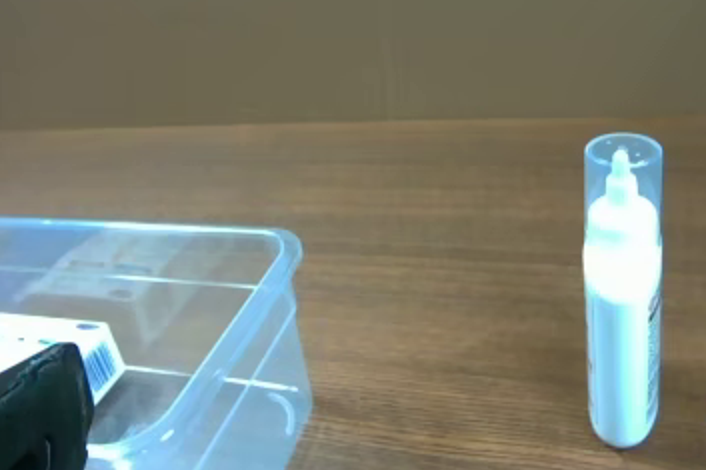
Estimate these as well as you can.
Moving straight along its axis, the tool tip reaches the level of the container at (x=187, y=289) after 20.3 cm.
The horizontal offset in the image from the tool tip to the container at (x=187, y=289) is 12.2 cm to the left.
